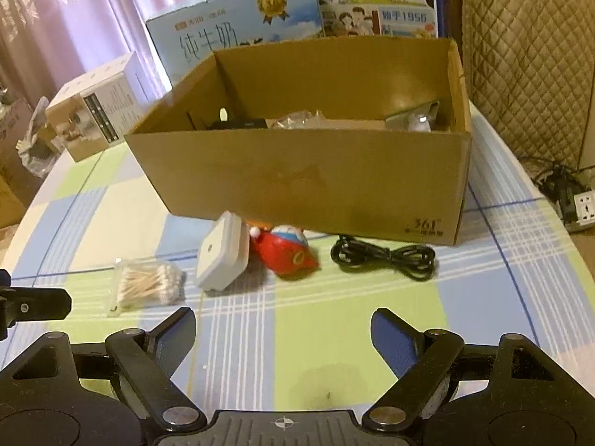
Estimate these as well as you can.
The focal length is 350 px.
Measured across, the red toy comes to 4.5 cm.
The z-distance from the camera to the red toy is 31.1 cm.
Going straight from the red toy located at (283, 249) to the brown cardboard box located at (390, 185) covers 10.8 cm.
